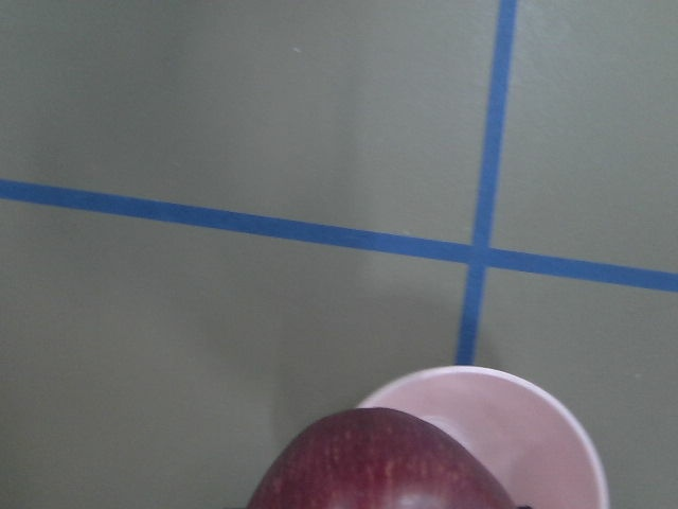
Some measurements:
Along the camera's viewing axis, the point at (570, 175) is 26.2 centimeters out.
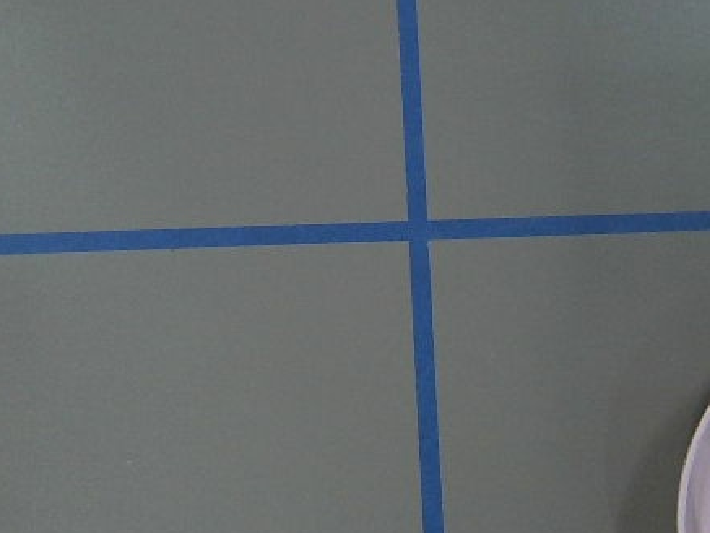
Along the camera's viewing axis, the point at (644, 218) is 39.3 centimeters out.
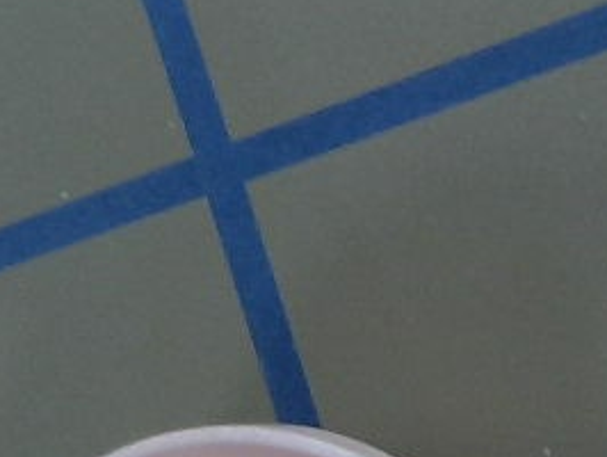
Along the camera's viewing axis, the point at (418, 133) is 24.2 centimeters out.
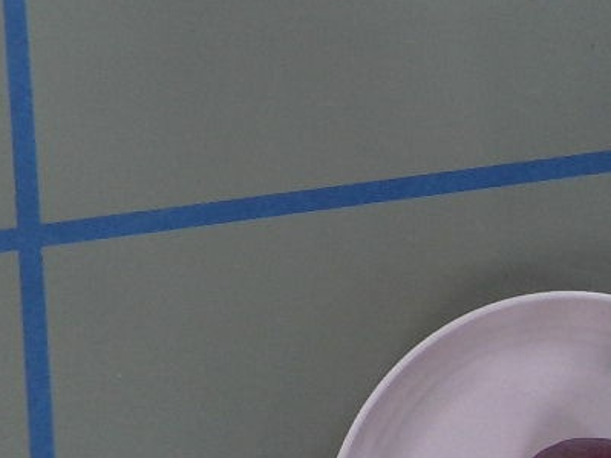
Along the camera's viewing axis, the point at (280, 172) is 32.3 centimeters out.
